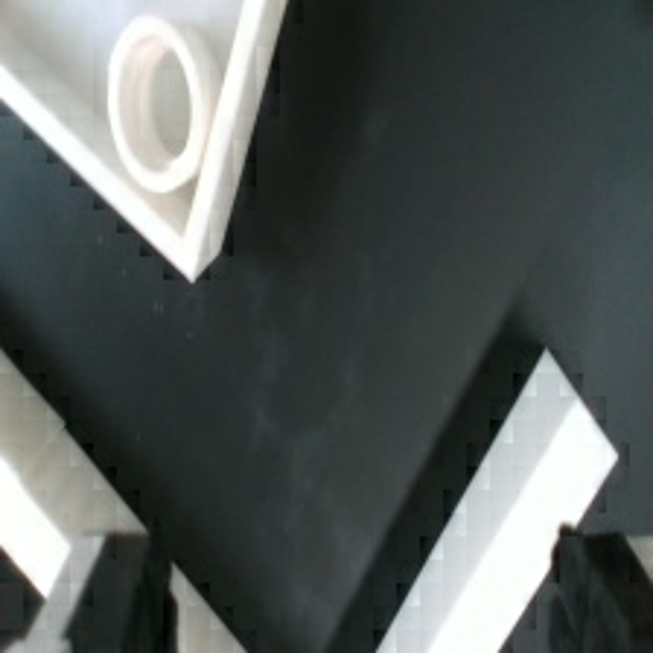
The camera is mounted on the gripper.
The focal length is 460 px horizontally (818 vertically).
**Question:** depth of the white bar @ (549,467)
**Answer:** Its depth is about 16.7 cm.

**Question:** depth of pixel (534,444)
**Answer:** Its depth is about 17.4 cm.

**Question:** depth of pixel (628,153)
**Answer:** Its depth is about 17.6 cm.

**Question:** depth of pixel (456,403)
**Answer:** Its depth is about 19.7 cm.

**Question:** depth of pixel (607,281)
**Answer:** Its depth is about 18.5 cm.

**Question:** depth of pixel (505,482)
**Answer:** Its depth is about 18.1 cm.

